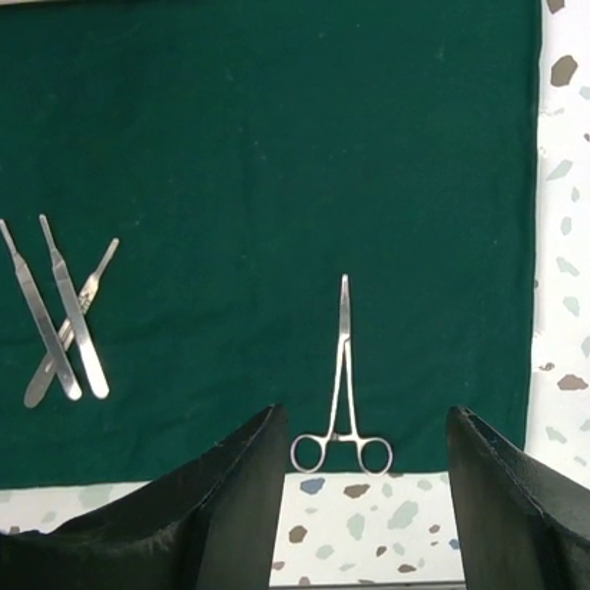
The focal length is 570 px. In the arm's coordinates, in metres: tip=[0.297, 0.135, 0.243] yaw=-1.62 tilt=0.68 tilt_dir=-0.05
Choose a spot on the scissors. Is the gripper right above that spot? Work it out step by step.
Scissors: pixel (345, 347)
Spot straight below the gripper: (370, 311)
Gap right in the picture ≈ -0.016 m
Gap up in the picture ≈ -0.024 m
Picture right, in the arm's axes = (cos(yaw), sin(yaw)) = (cos(-1.62), sin(-1.62)) = (-0.049, -0.999)
Picture up, in the arm's axes = (-sin(yaw), cos(yaw)) = (0.999, -0.049)
Move = gap right × picture right + gap up × picture up = -0.016 × (-0.049, -0.999) + (-0.024) × (0.999, -0.049) = (-0.023, 0.017) m
Goal = tip + move = (0.297, 0.135) + (-0.023, 0.017) = (0.274, 0.152) m
Distance to move = √((-0.023)² + 0.017²) = 0.029 m
Lined up (within 0.02 m)? 0.029 ≥ 0.02, so no
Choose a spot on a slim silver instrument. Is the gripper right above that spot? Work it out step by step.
Slim silver instrument: pixel (30, 289)
Spot straight below the gripper: (370, 311)
Gap right in the picture ≈ -0.223 m
Gap up in the picture ≈ 0.015 m
Picture right, in the arm's axes = (cos(yaw), sin(yaw)) = (cos(-1.62), sin(-1.62)) = (-0.049, -0.999)
Picture up, in the arm's axes = (-sin(yaw), cos(yaw)) = (0.999, -0.049)
Move = gap right × picture right + gap up × picture up = -0.223 × (-0.049, -0.999) + 0.015 × (0.999, -0.049) = (0.026, 0.222) m
Goal = tip + move = (0.297, 0.135) + (0.026, 0.222) = (0.323, 0.357) m
Distance to move = √(0.026² + 0.222²) = 0.224 m
Lined up (within 0.02 m)? 0.224 ≥ 0.02, so no
